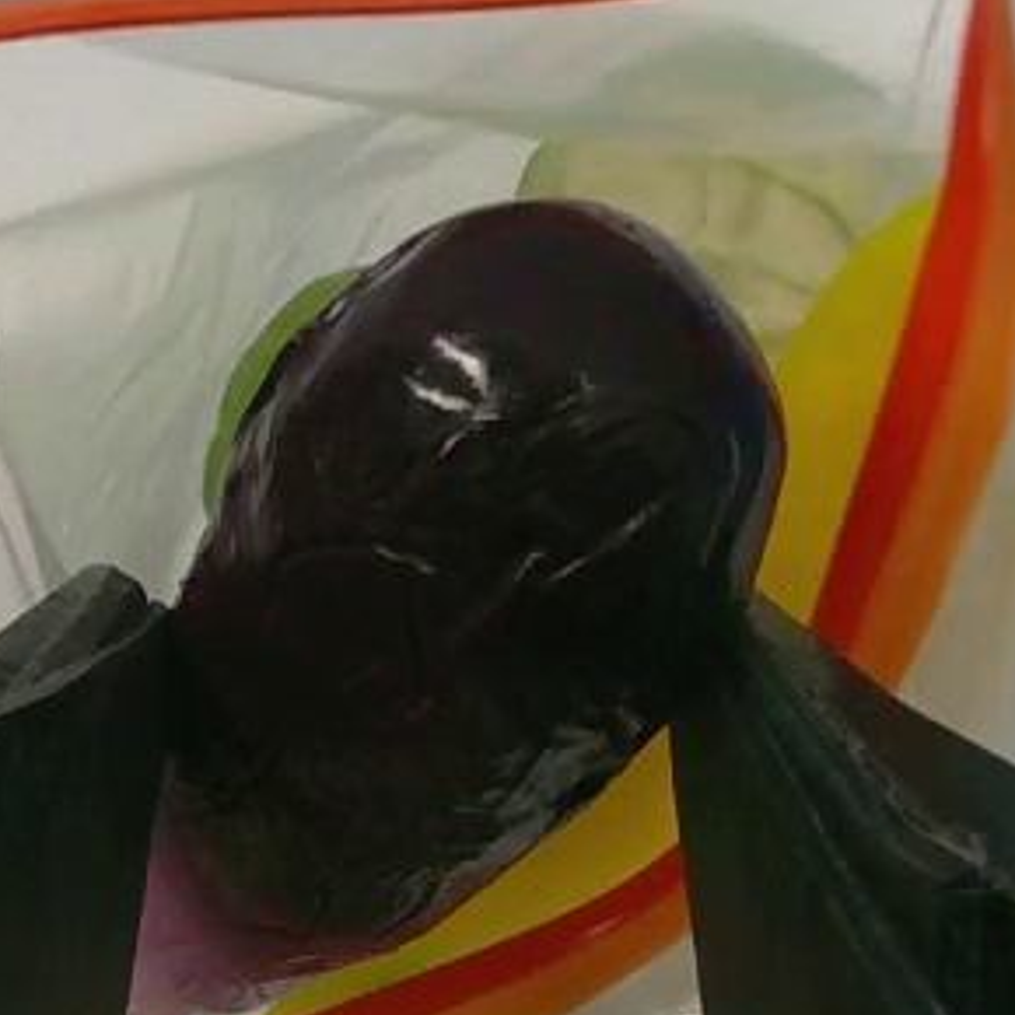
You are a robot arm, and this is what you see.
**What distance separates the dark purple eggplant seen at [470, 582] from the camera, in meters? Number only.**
0.115

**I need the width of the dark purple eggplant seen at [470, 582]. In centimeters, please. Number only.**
4.1

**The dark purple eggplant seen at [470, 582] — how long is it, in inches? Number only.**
2.8

